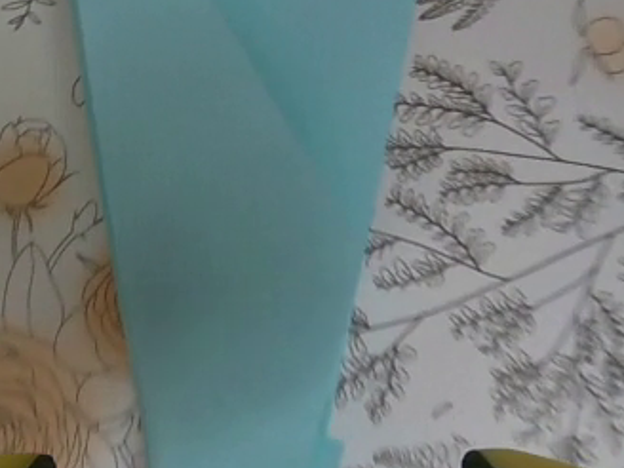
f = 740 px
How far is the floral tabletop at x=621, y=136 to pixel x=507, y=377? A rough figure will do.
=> about 6 cm
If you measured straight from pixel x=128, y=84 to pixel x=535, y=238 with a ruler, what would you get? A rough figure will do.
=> about 10 cm
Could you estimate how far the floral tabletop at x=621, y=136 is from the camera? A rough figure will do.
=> about 18 cm
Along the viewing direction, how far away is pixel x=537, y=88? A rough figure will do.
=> about 17 cm
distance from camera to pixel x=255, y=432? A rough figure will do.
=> about 16 cm
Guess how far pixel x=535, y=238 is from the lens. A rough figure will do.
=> about 17 cm
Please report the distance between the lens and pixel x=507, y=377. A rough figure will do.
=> about 17 cm
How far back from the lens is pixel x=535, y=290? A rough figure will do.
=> about 17 cm
